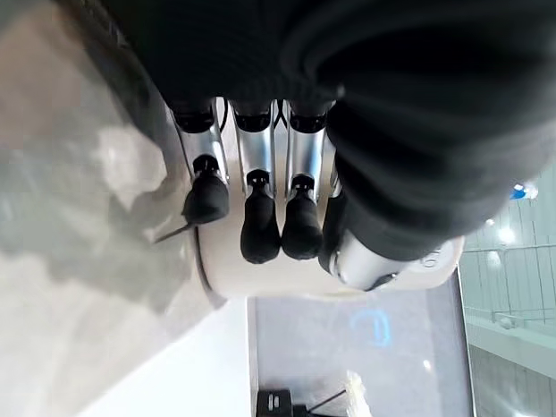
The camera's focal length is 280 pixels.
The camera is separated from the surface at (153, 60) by 7.2cm.
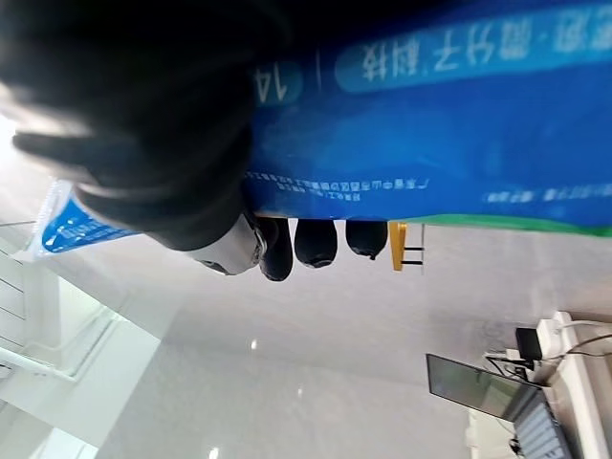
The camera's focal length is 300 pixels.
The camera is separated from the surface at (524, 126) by 6.9cm.
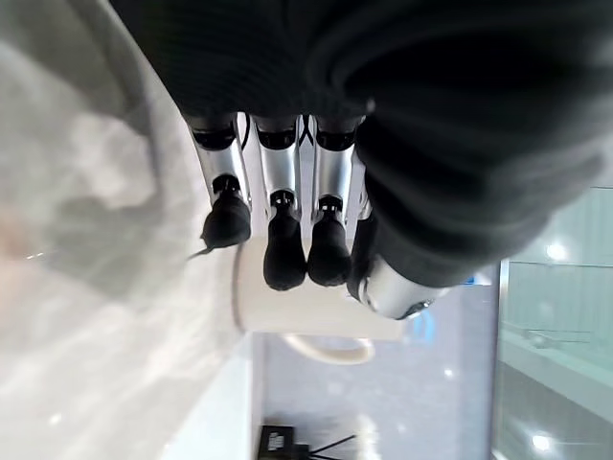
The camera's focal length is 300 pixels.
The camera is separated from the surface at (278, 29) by 5.5cm.
